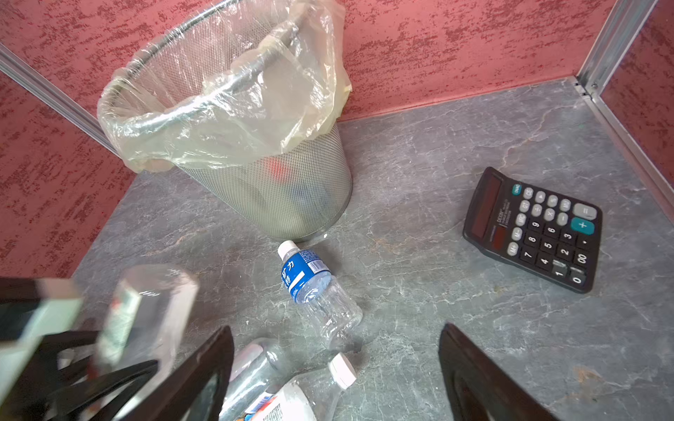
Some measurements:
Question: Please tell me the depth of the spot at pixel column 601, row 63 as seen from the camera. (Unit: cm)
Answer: 42.3 centimeters.

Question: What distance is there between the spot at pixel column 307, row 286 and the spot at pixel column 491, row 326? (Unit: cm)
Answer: 23.2 centimeters.

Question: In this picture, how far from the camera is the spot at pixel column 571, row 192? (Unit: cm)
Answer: 33.6 centimeters.

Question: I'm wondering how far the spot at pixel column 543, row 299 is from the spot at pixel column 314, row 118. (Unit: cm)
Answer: 33.4 centimeters.

